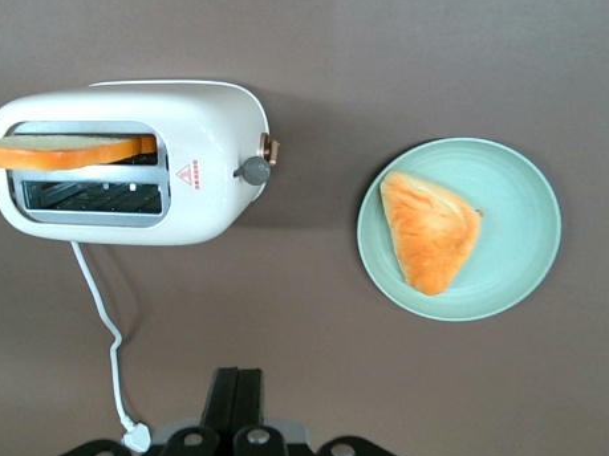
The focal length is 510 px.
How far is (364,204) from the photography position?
0.533 metres

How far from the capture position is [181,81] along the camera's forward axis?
1.737 ft

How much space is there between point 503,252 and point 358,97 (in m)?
0.222

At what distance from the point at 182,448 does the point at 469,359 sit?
55.0 centimetres

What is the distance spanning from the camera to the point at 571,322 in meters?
0.571

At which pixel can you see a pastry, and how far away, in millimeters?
[430, 228], 508 millimeters

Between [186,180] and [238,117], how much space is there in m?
0.079

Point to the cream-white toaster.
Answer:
[135,165]

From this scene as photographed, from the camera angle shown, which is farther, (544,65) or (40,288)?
(40,288)

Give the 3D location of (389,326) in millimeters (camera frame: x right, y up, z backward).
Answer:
(97, -114, -601)

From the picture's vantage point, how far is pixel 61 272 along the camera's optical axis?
0.639 metres

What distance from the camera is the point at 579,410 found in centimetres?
60.3

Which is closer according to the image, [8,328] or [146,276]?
[146,276]

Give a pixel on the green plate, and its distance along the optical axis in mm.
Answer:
(519,192), 525 mm

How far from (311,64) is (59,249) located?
389mm

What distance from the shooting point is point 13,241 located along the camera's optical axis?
63.4cm

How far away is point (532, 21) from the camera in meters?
0.482

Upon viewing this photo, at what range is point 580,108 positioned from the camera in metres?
0.501

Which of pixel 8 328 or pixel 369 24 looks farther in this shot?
pixel 8 328

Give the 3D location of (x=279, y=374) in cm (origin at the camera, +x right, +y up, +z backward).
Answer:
(-3.2, -18.2, -64.3)
